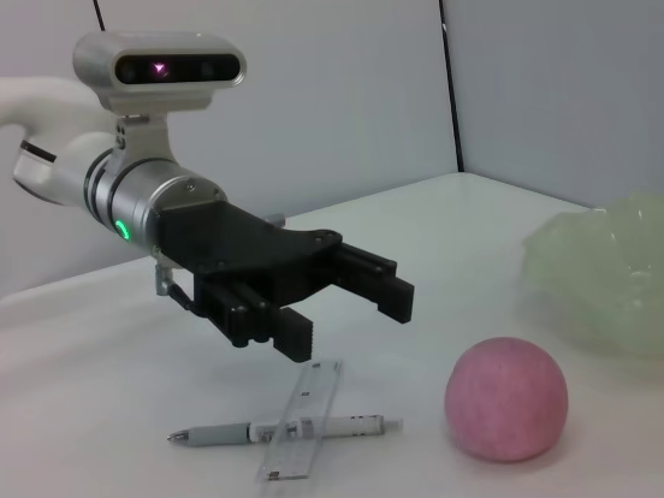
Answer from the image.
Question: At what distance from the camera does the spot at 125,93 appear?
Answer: Along the camera's viewing axis, the spot at 125,93 is 15.4 inches out.

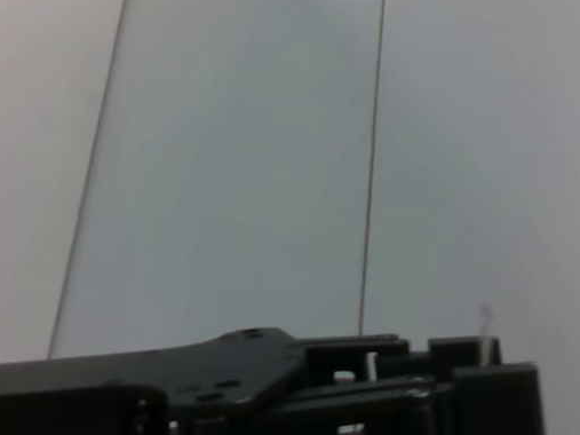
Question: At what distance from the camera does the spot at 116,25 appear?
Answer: Along the camera's viewing axis, the spot at 116,25 is 34.4 inches out.

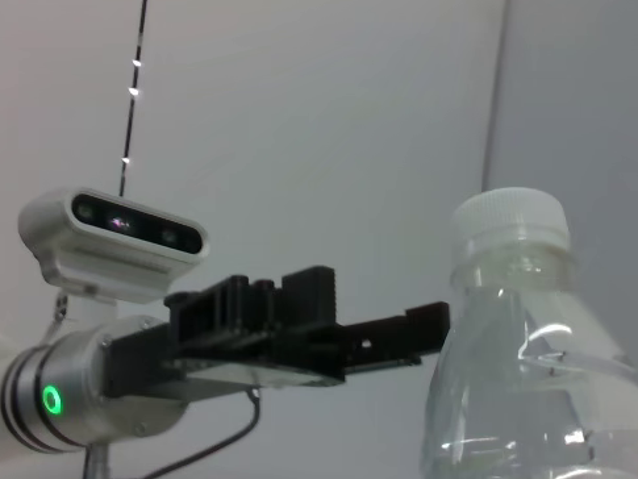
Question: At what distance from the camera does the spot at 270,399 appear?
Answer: Along the camera's viewing axis, the spot at 270,399 is 34.5 inches out.

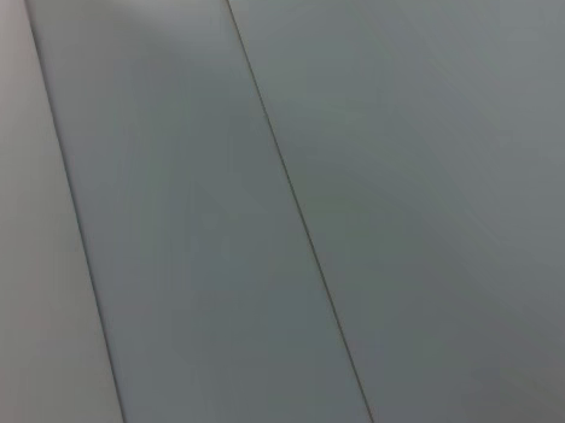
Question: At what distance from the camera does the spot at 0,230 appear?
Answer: Along the camera's viewing axis, the spot at 0,230 is 35.0 inches out.

